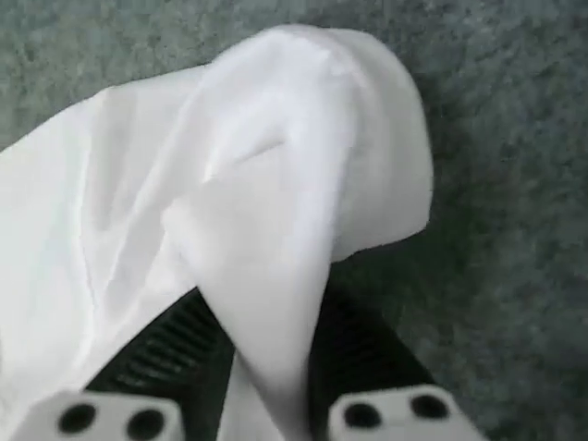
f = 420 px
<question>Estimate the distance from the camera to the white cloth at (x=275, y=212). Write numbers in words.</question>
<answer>One hundred sixteen millimetres</answer>
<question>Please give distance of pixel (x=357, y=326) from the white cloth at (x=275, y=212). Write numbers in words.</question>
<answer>Thirty-seven millimetres</answer>
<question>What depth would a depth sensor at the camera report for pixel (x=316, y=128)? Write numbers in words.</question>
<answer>One hundred ten millimetres</answer>
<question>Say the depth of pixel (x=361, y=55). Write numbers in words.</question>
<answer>One hundred eight millimetres</answer>
